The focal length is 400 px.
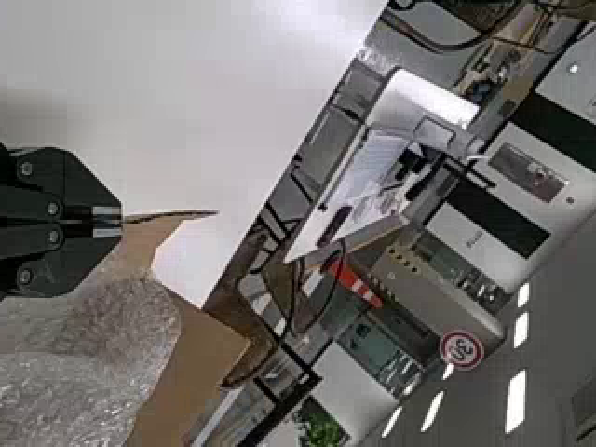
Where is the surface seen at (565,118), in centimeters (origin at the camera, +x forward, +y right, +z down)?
(809.6, 528.2, -209.1)

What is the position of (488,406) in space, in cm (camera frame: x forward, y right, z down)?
(537.7, 251.2, 242.3)

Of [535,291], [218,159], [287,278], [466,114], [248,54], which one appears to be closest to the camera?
[248,54]

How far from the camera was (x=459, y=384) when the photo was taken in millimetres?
7192

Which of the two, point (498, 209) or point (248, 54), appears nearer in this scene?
point (248, 54)

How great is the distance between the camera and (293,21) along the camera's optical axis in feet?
1.198

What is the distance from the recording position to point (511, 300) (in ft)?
28.807

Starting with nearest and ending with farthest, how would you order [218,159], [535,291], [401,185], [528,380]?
[218,159]
[401,185]
[528,380]
[535,291]

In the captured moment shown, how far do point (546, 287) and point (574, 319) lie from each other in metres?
2.308

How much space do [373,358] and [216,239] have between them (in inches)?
361.31

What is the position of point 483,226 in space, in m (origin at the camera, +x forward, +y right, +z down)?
(9.225, 4.172, 0.060)

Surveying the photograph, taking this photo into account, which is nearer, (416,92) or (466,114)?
(416,92)

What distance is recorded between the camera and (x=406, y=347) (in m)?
9.283

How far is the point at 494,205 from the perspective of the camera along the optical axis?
9.048 meters

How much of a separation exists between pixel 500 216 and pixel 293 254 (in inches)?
355.07

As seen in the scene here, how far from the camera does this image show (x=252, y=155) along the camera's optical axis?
0.455m

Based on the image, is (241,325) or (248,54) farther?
(241,325)

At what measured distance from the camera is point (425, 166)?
4.199 feet

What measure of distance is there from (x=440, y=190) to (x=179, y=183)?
30.974 ft

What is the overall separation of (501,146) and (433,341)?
458.6 centimetres

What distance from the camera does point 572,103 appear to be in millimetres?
7975

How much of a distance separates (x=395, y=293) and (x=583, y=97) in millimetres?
5213

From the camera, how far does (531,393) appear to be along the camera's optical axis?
460.7 centimetres
